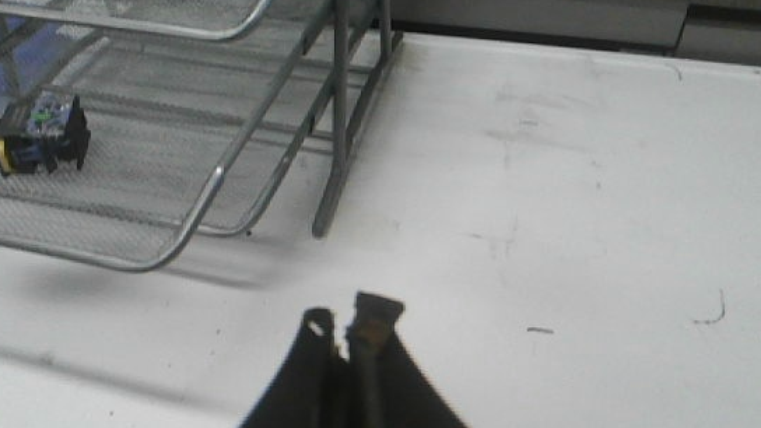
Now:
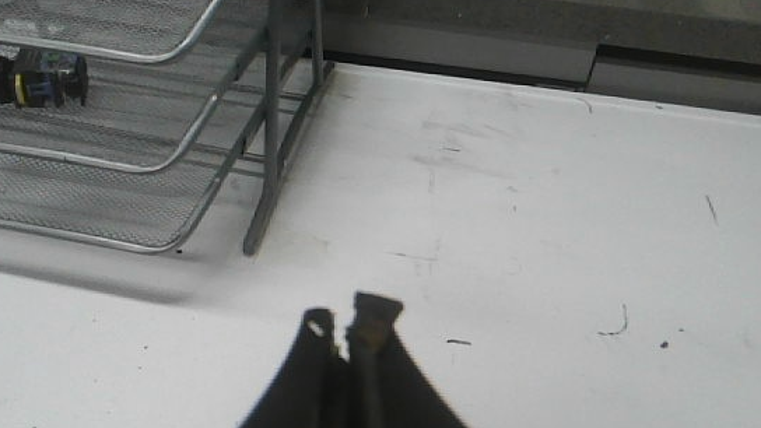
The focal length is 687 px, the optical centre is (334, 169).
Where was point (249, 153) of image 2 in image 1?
[318, 130]
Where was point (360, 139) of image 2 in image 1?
[430, 112]
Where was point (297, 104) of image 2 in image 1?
[365, 78]
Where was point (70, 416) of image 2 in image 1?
[147, 399]
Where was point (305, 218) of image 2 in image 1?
[375, 197]
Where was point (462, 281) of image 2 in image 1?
[542, 264]
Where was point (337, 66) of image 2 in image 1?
[406, 36]
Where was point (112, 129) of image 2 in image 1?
[179, 107]
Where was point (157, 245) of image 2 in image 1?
[227, 227]
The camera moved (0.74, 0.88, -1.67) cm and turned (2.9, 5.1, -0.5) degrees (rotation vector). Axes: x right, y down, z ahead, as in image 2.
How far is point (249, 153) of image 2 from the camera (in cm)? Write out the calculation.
In image 1: (318, 130)
Lens distortion: small
Corrected for the turn = (318, 130) rotated by (-2.9, -5.1, 0.5) degrees = (257, 164)
Shift in y = 164 - 153 = 11 px
Pixels from centre = 164 - 169 = -5 px
Depth = (focal length * move down - pixels from centre * move ahead) / shift = (687 * 0.88 - (-5) * (-1.67)) / 11 = (604.56 - 8.35) / 11 = 596.21 / 11 = 54.2 cm
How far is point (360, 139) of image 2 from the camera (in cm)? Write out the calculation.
In image 1: (430, 112)
Lens distortion: small
Corrected for the turn = (430, 112) rotated by (-2.9, -5.1, 0.5) degrees = (368, 148)
Shift in y = 148 - 139 = 9 px, too small to triangulate
Depth ≈ 60.7 cm
